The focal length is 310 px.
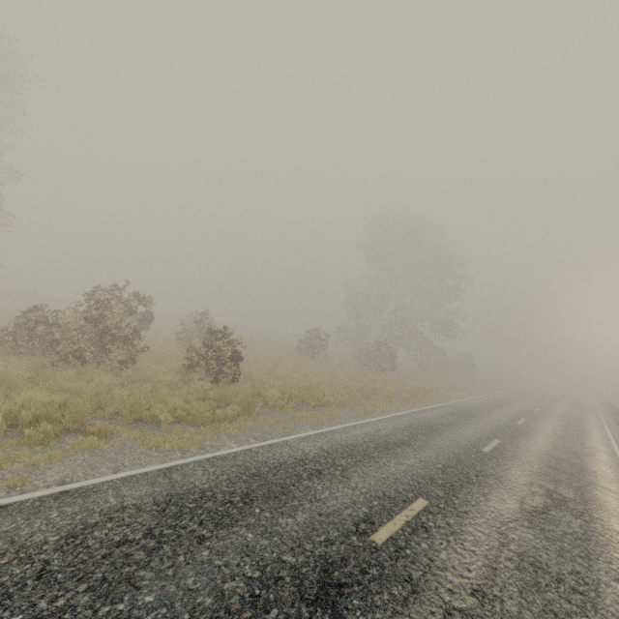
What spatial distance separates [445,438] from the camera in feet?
34.7

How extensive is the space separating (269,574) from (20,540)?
289 centimetres

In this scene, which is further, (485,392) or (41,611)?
(485,392)

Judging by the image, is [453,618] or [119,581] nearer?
[119,581]

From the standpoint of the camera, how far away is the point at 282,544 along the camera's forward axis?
4184 mm

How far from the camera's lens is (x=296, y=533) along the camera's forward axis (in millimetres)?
4441

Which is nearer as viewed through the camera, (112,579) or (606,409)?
(112,579)

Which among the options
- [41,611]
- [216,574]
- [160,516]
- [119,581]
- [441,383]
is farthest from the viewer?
[441,383]

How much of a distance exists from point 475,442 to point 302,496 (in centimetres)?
804

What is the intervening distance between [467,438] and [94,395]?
11868 mm

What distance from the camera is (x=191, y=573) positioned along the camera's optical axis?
11.4 ft

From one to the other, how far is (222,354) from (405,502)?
8.72m

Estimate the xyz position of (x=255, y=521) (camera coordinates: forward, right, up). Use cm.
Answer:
(454, -79, -312)

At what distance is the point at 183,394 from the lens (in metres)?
10.4

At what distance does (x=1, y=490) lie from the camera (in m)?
4.59

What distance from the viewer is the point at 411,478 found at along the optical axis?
22.8 ft

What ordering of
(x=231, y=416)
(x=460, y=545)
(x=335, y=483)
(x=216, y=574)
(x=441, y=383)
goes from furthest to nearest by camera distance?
(x=441, y=383) > (x=231, y=416) > (x=335, y=483) > (x=460, y=545) > (x=216, y=574)

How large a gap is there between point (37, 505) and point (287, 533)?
3429mm

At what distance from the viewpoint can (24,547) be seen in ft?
11.4

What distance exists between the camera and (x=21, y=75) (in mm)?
21219
